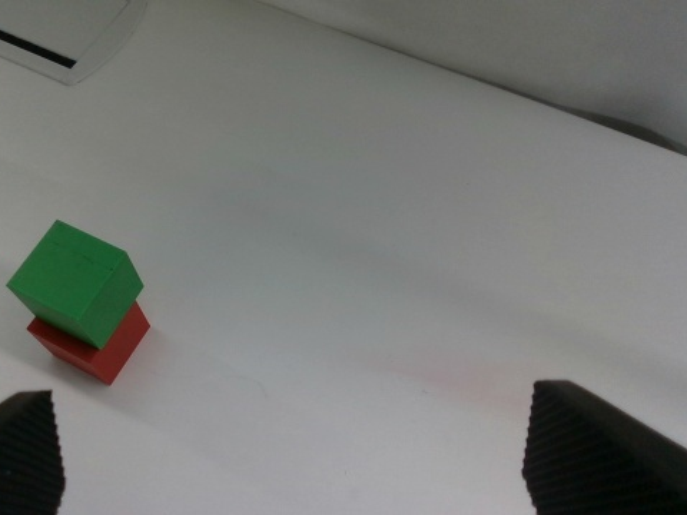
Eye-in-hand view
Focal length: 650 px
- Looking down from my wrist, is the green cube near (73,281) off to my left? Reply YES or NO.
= YES.
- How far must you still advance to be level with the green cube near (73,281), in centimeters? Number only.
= 25.0
